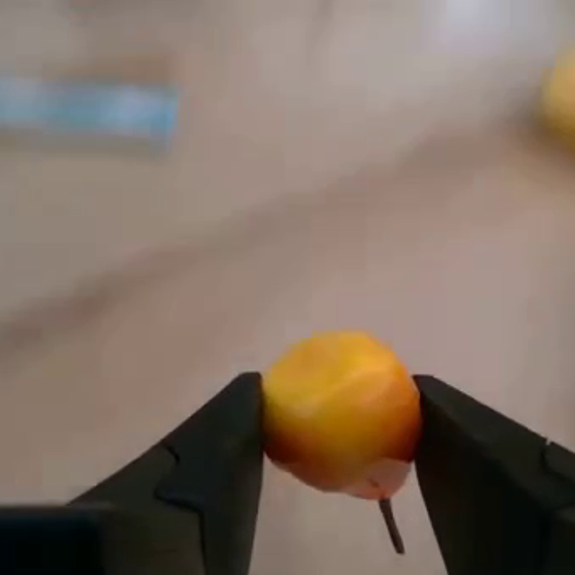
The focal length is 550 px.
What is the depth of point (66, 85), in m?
0.202
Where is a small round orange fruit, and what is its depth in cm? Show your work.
Location: (339, 413)
Opposite edges: (261, 384), (418, 437)
Size in pixels = sqrt((418 - 261)^2 + (437 - 384)^2) = 166 px
Physical size: about 2.8 cm
Depth = focal length * physical size / size in pixels = 550 * 2.8 / 166 = 9.3 cm
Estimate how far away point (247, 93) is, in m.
0.225
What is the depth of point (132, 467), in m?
0.067
